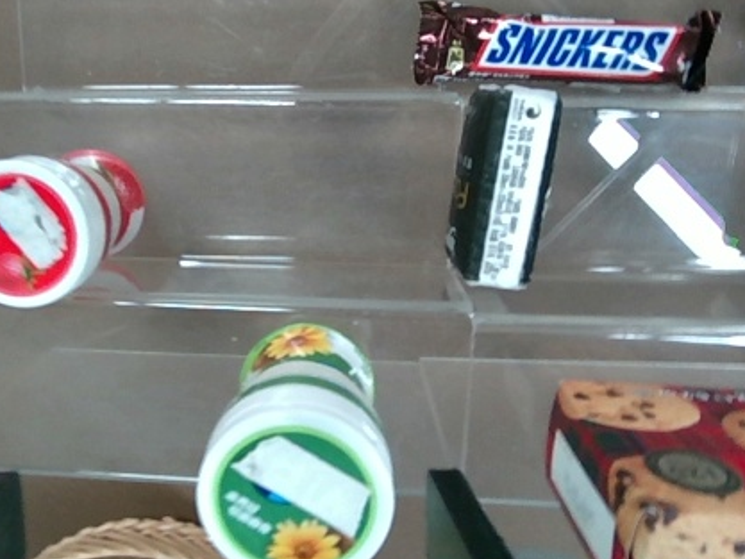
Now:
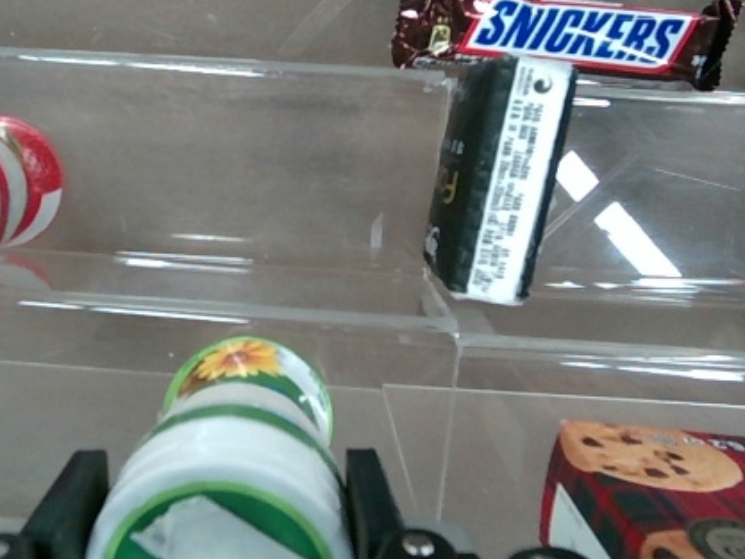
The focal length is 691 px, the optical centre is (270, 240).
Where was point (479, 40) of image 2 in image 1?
[489, 59]
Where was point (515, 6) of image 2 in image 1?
[519, 28]
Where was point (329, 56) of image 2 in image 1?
[360, 74]
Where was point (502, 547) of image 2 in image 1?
[515, 484]
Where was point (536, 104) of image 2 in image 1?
[529, 127]
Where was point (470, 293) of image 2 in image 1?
[482, 281]
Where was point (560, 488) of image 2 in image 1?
[558, 434]
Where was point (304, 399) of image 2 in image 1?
[353, 372]
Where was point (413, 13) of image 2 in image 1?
[431, 37]
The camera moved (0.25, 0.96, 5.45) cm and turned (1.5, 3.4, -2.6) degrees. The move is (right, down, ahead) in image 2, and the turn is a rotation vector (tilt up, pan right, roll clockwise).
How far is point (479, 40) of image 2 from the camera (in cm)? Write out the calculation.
In image 1: (489, 59)
Lens distortion: small
Corrected for the turn = (489, 59) rotated by (-1.5, -3.4, 2.6) degrees = (451, 90)
Shift in y = 90 - 40 = 50 px
Pixels from centre = 90 - 240 = -150 px
Depth = (focal length * move down - pixels from centre * move ahead) / shift = (691 * 0.96 - (-150) * 5.45) / 50 = (663.36 - (-817.5)) / 50 = 1480.86 / 50 = 29.6 cm
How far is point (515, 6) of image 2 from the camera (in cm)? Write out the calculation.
In image 1: (519, 28)
Lens distortion: small
Corrected for the turn = (519, 28) rotated by (-1.5, -3.4, 2.6) degrees = (481, 62)
Shift in y = 62 - 6 = 56 px
Pixels from centre = 62 - 240 = -178 px
Depth = (focal length * move down - pixels from centre * move ahead) / shift = (691 * 0.96 - (-178) * 5.45) / 56 = (663.36 - (-970.1)) / 56 = 1633.46 / 56 = 29.2 cm
